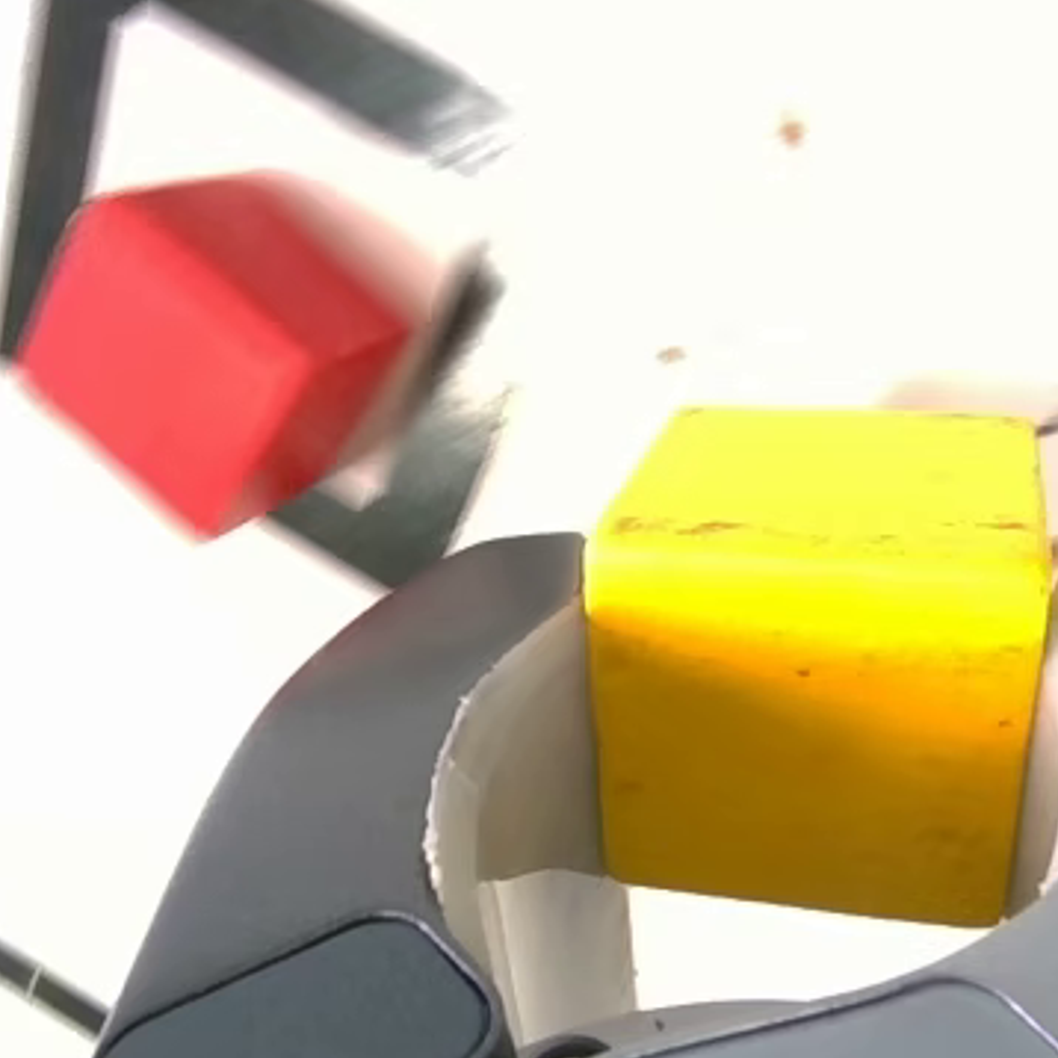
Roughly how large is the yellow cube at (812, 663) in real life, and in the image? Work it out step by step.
True span ≈ 5.0 cm
Opposite edges: (799, 906), (826, 413)
Span in the image = √((826 - 799)² + (906 - 413)²) = 494 px
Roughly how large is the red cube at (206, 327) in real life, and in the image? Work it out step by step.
True span ≈ 5.6 cm
Opposite edges: (77, 215), (344, 448)
Span in the image = √((344 - 77)² + (448 - 215)²) = 354 px
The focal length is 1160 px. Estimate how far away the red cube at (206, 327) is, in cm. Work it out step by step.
Distance = focal length × true span / span in the image = 1160 × 5.6 / 354 = 18.4 cm
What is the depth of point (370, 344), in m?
0.19
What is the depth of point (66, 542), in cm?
25.3
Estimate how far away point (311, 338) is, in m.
0.18
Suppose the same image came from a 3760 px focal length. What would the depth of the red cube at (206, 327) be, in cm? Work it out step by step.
Distance = focal length × true span / span in the image = 3760 × 5.6 / 354 = 59.5 cm
